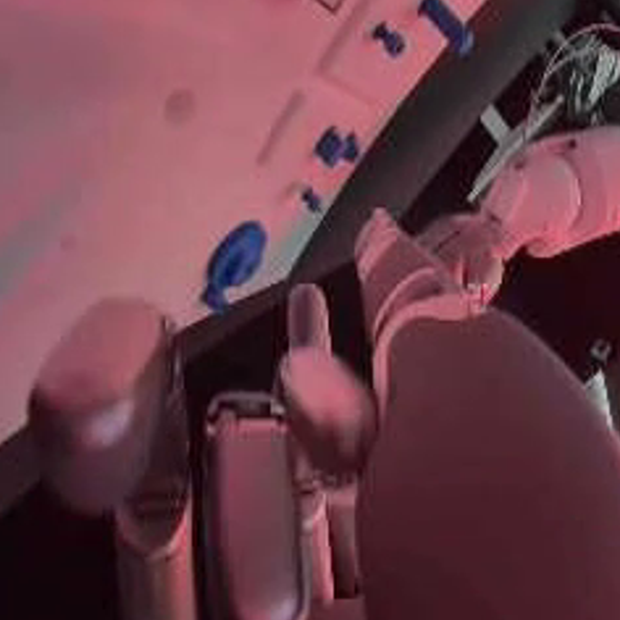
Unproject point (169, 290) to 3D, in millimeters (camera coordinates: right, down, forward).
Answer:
(-116, -15, 286)

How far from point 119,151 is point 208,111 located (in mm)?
52

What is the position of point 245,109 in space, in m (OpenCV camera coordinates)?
(-0.042, -0.099, 0.211)

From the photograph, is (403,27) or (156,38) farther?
(403,27)

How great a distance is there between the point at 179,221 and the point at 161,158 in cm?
5.5

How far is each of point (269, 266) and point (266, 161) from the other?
16.7cm

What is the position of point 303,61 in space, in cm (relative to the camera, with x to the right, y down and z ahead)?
(-0.9, -12.6, 21.2)

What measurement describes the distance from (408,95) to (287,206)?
0.524 ft

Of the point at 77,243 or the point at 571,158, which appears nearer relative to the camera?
the point at 77,243

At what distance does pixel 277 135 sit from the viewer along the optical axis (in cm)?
25.2

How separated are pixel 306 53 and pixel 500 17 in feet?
0.949

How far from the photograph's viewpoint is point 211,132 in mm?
205

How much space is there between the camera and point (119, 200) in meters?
0.184

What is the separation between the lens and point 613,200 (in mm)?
311

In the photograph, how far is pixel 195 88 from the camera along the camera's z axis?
17.2cm

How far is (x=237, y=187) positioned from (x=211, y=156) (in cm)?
4.6

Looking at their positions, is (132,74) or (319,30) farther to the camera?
(319,30)

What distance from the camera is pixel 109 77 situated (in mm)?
132

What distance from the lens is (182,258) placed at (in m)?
0.272

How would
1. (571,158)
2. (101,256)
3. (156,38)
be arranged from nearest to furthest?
(156,38) → (101,256) → (571,158)

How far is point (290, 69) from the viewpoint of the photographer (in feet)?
0.691

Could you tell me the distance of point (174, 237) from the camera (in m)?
0.246

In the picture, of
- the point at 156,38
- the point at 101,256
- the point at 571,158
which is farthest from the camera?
the point at 571,158
